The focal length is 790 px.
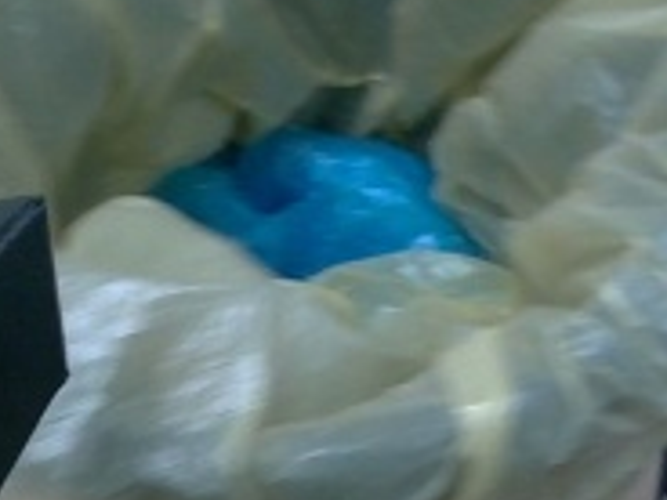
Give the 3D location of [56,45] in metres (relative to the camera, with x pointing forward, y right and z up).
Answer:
(0.226, -0.080, 0.059)

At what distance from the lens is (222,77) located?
0.967 ft

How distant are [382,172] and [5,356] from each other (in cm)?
24.0

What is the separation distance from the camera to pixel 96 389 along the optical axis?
139 millimetres

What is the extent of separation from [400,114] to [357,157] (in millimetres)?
30

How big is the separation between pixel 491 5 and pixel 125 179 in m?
0.147

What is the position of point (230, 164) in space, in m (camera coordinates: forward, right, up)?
(0.327, -0.043, 0.035)

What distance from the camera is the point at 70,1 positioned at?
0.224 metres

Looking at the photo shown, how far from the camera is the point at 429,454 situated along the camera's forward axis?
138mm

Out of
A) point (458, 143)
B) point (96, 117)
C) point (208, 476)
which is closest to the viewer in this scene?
point (208, 476)

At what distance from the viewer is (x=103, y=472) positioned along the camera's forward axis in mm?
133

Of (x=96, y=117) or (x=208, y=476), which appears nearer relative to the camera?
(x=208, y=476)

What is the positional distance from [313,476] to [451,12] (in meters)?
0.185

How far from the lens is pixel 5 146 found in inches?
8.45

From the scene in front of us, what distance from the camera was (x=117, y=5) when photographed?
23.5 centimetres

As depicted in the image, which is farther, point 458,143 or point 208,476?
point 458,143

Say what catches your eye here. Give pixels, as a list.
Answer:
- yellow bag (295,425)

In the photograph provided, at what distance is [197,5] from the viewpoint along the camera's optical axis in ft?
0.838
